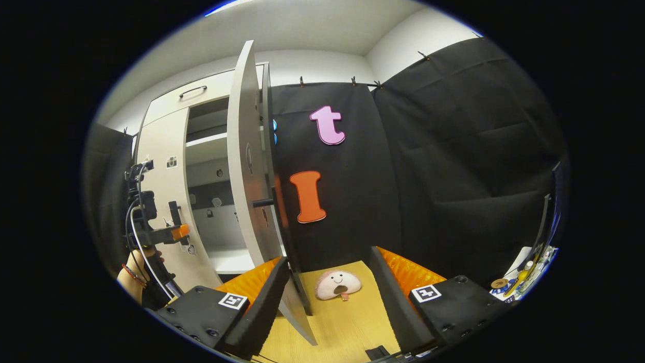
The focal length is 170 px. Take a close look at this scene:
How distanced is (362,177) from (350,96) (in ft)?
1.546

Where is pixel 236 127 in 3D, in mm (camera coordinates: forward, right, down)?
(118, -72, -52)

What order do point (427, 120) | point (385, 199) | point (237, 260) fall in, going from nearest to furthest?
1. point (237, 260)
2. point (427, 120)
3. point (385, 199)

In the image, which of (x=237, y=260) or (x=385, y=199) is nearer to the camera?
(x=237, y=260)

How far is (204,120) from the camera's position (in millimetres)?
363

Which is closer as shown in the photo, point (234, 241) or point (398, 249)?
point (234, 241)

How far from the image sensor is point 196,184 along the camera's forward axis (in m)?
0.444

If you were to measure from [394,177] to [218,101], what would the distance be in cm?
76.0

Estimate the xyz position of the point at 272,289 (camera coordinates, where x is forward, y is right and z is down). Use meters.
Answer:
(0.085, -0.034, 0.082)

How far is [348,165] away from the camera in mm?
683

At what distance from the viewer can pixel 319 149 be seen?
65.7 cm

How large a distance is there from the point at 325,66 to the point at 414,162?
3.037ft

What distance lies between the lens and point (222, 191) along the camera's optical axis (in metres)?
0.471

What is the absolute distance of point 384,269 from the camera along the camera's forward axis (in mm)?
95

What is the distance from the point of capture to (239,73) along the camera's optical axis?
11.8 centimetres

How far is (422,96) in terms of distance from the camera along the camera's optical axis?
19.36 inches

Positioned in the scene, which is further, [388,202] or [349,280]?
[388,202]

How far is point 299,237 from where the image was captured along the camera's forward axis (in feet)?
1.983

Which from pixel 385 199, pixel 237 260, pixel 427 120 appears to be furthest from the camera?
pixel 385 199

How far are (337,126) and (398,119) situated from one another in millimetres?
298

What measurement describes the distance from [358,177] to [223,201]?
533 millimetres

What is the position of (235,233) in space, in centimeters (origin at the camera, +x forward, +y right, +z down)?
(47.5, -29.5, 19.7)

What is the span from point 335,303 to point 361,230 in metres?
0.373
